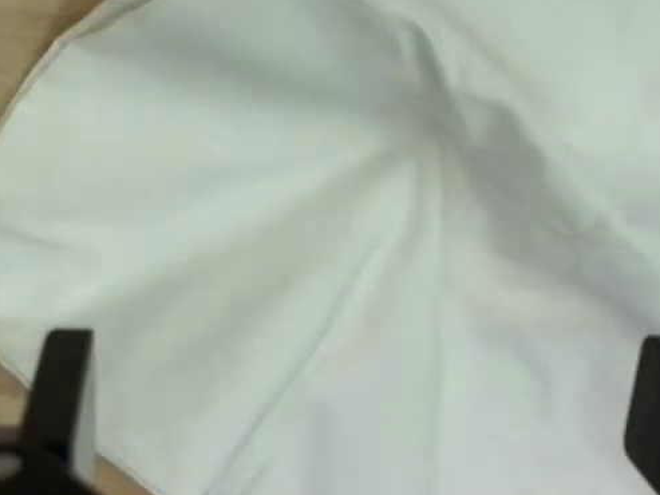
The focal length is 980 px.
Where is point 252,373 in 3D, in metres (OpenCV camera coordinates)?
(-0.029, 0.047, 0.360)

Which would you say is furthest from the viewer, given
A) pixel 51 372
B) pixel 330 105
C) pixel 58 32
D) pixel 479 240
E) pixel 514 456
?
pixel 514 456

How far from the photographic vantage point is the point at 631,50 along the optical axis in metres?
0.378

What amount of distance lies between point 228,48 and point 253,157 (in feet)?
0.152

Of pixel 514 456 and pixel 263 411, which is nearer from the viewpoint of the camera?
pixel 263 411

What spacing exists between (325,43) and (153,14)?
0.186ft

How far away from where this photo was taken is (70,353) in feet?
0.461

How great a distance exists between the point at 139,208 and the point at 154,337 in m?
0.049

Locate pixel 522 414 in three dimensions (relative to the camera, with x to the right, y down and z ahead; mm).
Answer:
(83, 73, 447)

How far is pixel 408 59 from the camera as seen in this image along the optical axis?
323 mm

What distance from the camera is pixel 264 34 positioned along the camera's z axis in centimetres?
32.0

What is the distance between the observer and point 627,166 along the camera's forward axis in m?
0.398

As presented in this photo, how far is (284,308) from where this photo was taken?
0.377 m

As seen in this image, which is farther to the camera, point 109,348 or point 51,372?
point 109,348

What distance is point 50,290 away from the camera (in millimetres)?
358

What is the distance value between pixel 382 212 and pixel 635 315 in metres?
0.111

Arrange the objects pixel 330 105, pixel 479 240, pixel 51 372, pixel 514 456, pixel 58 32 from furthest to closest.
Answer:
pixel 514 456, pixel 479 240, pixel 330 105, pixel 58 32, pixel 51 372

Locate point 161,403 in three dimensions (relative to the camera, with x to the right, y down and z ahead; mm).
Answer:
(-61, 57, 350)

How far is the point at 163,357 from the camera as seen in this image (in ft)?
1.179

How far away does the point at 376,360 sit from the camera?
0.412 metres

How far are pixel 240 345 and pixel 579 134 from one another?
0.150 metres

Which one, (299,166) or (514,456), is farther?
(514,456)

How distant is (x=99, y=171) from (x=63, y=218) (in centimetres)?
2.2
